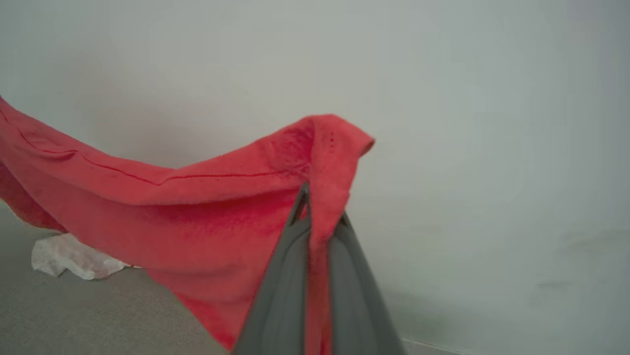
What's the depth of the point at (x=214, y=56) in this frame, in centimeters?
Depth: 25.2 cm.
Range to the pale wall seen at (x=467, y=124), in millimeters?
I'd say 249 mm.
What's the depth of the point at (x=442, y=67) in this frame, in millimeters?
About 225 mm from the camera.
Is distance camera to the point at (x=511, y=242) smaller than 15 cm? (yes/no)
no
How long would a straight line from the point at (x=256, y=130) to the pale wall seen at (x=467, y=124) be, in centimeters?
Approximately 23.6 cm.
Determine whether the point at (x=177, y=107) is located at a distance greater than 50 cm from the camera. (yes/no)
no
